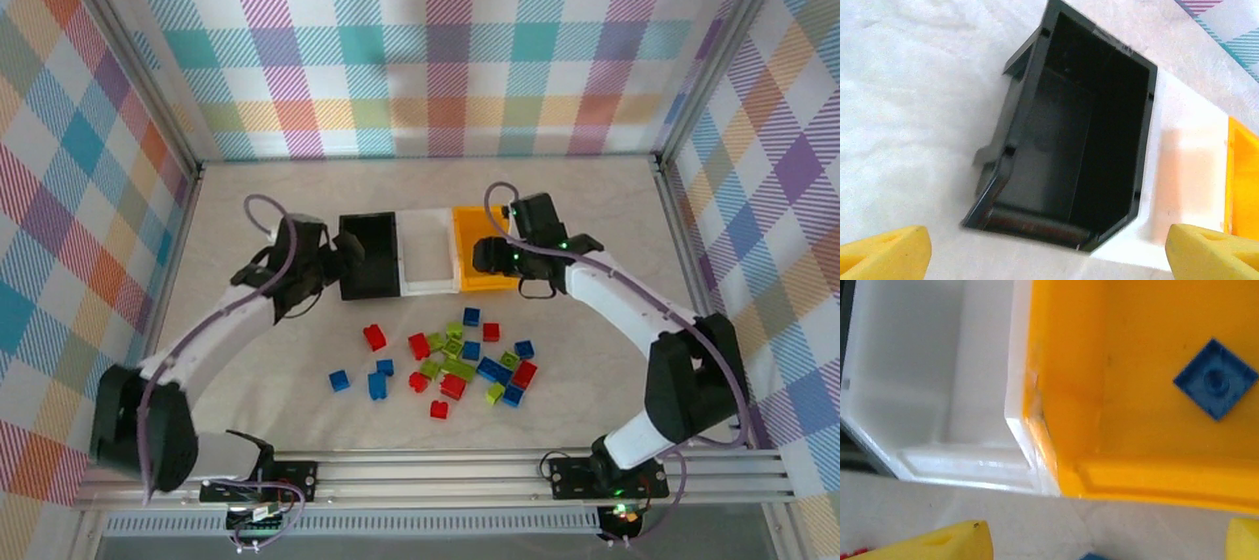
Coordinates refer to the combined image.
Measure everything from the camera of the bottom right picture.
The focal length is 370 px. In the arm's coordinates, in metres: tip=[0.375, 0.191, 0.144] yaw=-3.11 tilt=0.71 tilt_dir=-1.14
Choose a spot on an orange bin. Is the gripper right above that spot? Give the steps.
Orange bin: at (1114, 313)
Spot straight below the gripper: (1168, 504)
Gap right in the picture ≈ -0.033 m
Gap up in the picture ≈ 0.115 m
Picture right, in the arm's axes = (cos(yaw), sin(yaw)) = (cos(-3.11), sin(-3.11)) = (-1.000, -0.032)
Picture up, in the arm's axes = (-sin(yaw), cos(yaw)) = (0.032, -1.000)
Move = gap right × picture right + gap up × picture up = -0.033 × (-1.000, -0.032) + 0.115 × (0.032, -1.000) = (0.037, -0.114) m
Goal = tip + move = (0.375, 0.191) + (0.037, -0.114) = (0.412, 0.077) m
Length of the move = √(0.037² + (-0.114)²) = 0.120 m
Lined up (within 0.02 m)? 0.120 ≥ 0.02, so no
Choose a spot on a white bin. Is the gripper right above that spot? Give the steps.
White bin: at (926, 360)
Spot straight below the gripper: (1168, 504)
Gap right in the picture ≈ -0.161 m
Gap up in the picture ≈ 0.091 m
Picture right, in the arm's axes = (cos(yaw), sin(yaw)) = (cos(-3.11), sin(-3.11)) = (-1.000, -0.032)
Picture up, in the arm's axes = (-sin(yaw), cos(yaw)) = (0.032, -1.000)
Move = gap right × picture right + gap up × picture up = -0.161 × (-1.000, -0.032) + 0.091 × (0.032, -1.000) = (0.164, -0.086) m
Goal = tip + move = (0.375, 0.191) + (0.164, -0.086) = (0.539, 0.105) m
Length of the move = √(0.164² + (-0.086)²) = 0.185 m
Lined up (within 0.02 m)? 0.185 ≥ 0.02, so no
